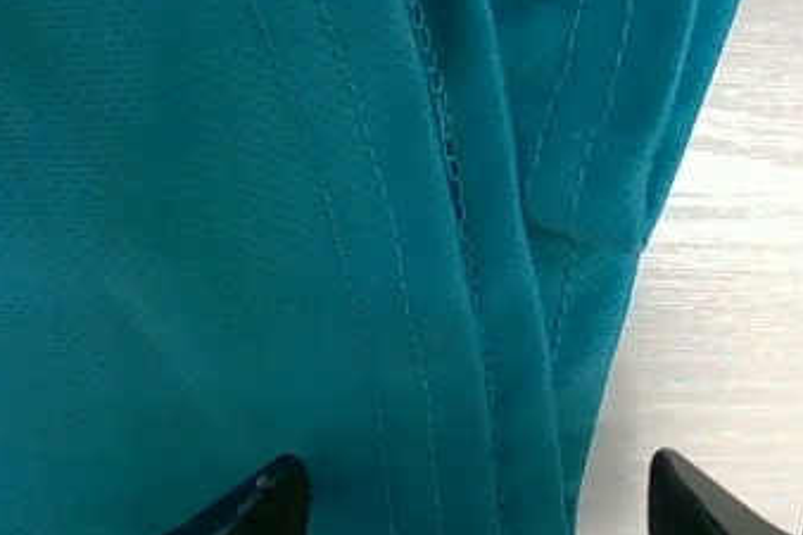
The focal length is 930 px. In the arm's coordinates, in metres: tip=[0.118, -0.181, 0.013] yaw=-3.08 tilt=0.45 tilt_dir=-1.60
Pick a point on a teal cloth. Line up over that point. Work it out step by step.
Teal cloth: at (172, 136)
Spot straight below the gripper: (468, 472)
Error right in the picture ≈ -0.039 m
Error up in the picture ≈ 0.054 m
Picture right, in the arm's axes = (cos(yaw), sin(yaw)) = (cos(-3.08), sin(-3.08)) = (-0.998, -0.062)
Picture up, in the arm's axes = (-sin(yaw), cos(yaw)) = (0.062, -0.998)
Move = error right × picture right + error up × picture up = -0.039 × (-0.998, -0.062) + 0.054 × (0.062, -0.998) = (0.042, -0.051) m
Target = tip + move = (0.118, -0.181) + (0.042, -0.051) = (0.160, -0.232) m
Distance to move = √(0.042² + (-0.051)²) = 0.066 m
Lined up to begin with (within 0.02 m)? 0.066 ≥ 0.02, so no
